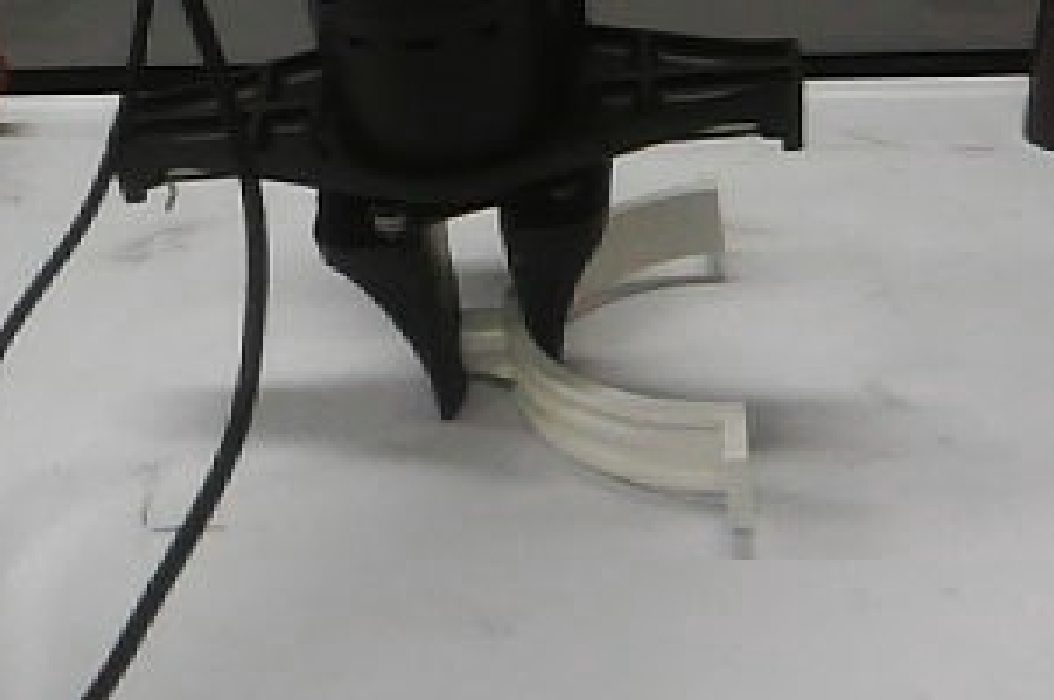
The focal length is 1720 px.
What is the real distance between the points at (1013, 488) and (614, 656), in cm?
11.6
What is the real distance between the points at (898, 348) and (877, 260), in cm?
5.5
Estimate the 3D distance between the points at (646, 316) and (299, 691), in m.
0.18
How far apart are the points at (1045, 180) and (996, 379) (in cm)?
13.9
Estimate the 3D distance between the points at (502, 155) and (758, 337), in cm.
13.2
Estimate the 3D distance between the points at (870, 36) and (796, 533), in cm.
30.7
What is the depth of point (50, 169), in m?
0.59
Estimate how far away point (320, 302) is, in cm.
50.7
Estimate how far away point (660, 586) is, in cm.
38.2
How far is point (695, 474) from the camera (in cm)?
40.0
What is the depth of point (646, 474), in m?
0.41
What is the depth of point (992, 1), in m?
0.66
